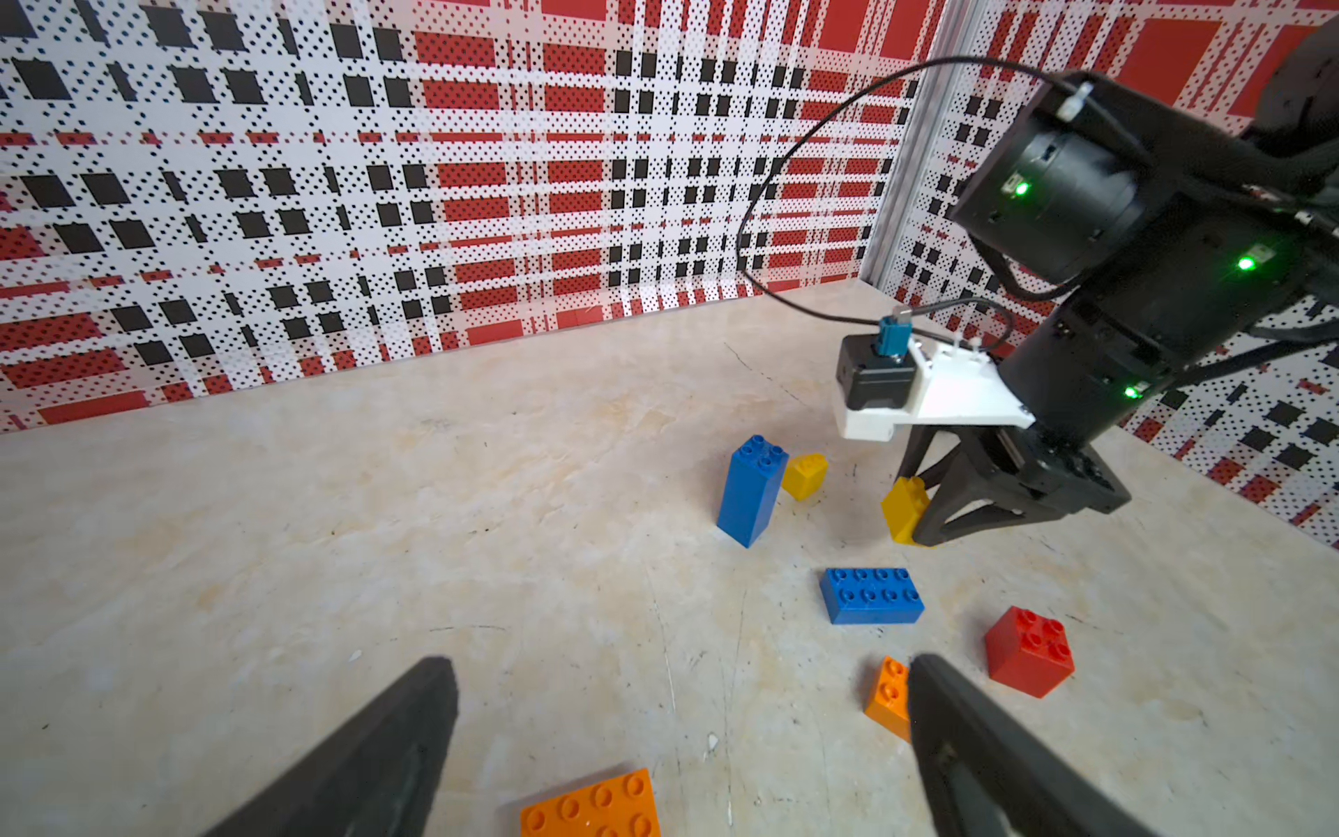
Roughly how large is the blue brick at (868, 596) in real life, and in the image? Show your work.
True size ≈ 6.5 cm
Opposite edges: (823, 596), (918, 596)
Apparent size = 918 - 823 = 95 px
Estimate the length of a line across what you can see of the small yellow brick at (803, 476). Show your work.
True size ≈ 4.3 cm
Opposite edges: (789, 493), (822, 455)
Apparent size = √((822 - 789)² + (493 - 455)²) = 50 px
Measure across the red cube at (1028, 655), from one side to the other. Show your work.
True size ≈ 4.7 cm
Opposite edges: (1015, 688), (1044, 619)
Apparent size = √((1044 - 1015)² + (688 - 619)²) = 75 px
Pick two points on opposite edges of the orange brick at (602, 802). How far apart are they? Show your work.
True size ≈ 5.4 cm
Opposite edges: (542, 802), (654, 802)
Apparent size = 654 - 542 = 112 px
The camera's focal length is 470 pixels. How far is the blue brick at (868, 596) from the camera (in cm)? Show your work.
Depth = focal length × true size / apparent size = 470 × 6.5 / 95 = 32.2 cm
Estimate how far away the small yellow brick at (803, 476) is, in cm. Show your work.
Depth = focal length × true size / apparent size = 470 × 4.3 / 50 = 40.4 cm
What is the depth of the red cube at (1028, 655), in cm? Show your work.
Depth = focal length × true size / apparent size = 470 × 4.7 / 75 = 29.5 cm
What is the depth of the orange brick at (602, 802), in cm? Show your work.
Depth = focal length × true size / apparent size = 470 × 5.4 / 112 = 22.7 cm
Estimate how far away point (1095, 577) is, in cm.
39.1
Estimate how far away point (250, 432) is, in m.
0.41
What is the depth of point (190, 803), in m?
0.23
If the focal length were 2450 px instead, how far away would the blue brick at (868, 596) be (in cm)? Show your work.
Depth = focal length × true size / apparent size = 2450 × 6.5 / 95 = 167.6 cm
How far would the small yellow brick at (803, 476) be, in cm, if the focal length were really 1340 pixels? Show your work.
Depth = focal length × true size / apparent size = 1340 × 4.3 / 50 = 115.2 cm
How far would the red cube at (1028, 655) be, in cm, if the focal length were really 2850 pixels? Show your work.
Depth = focal length × true size / apparent size = 2850 × 4.7 / 75 = 178.6 cm
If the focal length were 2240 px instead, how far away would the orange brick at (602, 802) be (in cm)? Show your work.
Depth = focal length × true size / apparent size = 2240 × 5.4 / 112 = 108.0 cm
